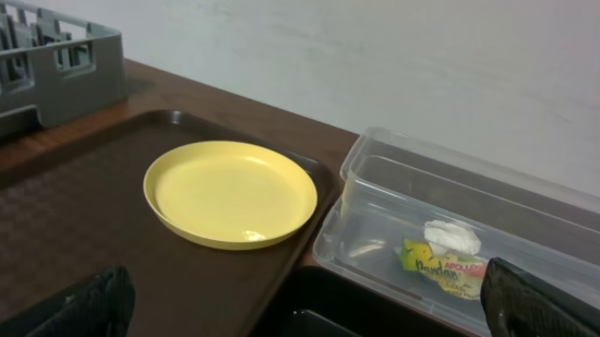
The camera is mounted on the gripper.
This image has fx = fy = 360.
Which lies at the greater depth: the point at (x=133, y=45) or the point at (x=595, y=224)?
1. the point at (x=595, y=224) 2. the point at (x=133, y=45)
2.

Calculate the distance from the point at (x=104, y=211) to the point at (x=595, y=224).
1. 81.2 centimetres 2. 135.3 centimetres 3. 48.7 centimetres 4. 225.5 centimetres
3.

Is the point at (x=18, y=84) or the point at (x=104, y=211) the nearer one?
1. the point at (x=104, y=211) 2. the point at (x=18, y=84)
1.

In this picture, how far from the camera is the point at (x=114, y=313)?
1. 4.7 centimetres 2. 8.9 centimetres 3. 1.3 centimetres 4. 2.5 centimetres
2.

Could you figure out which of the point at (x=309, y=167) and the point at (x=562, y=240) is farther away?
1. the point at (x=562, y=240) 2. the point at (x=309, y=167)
2.

